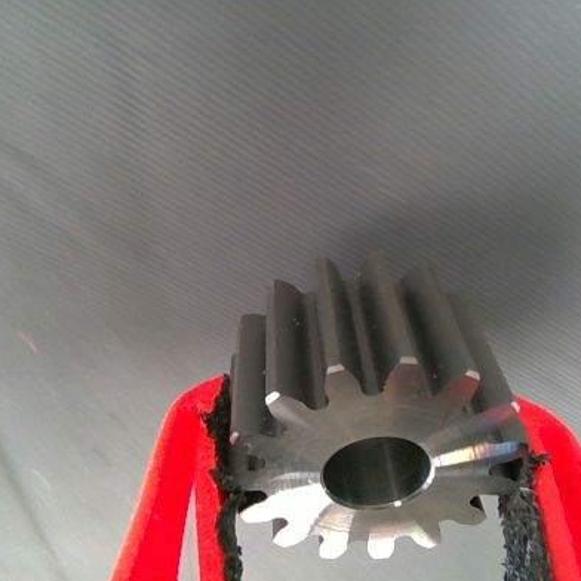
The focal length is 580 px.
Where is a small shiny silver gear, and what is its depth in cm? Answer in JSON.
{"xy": [375, 426], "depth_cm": 7.2}
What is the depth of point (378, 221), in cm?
10.3
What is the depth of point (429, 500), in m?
0.080
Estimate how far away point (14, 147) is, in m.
0.089
